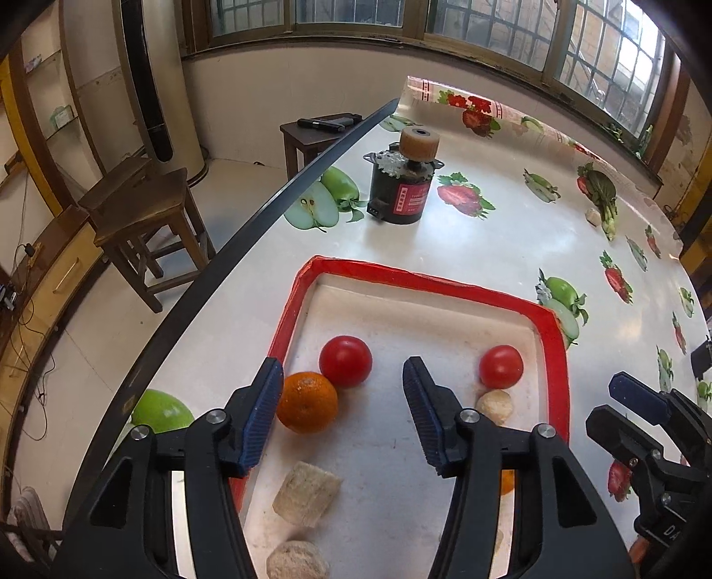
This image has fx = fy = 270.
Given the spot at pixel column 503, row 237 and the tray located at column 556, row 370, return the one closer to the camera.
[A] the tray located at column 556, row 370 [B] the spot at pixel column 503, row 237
A
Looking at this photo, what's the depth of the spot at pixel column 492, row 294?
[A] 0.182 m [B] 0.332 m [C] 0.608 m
A
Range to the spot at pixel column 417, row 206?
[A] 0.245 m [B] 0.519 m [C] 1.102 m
A
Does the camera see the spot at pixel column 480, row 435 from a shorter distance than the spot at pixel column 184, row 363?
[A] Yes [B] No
A
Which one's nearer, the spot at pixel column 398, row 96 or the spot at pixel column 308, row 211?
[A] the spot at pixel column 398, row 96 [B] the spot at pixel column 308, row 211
B
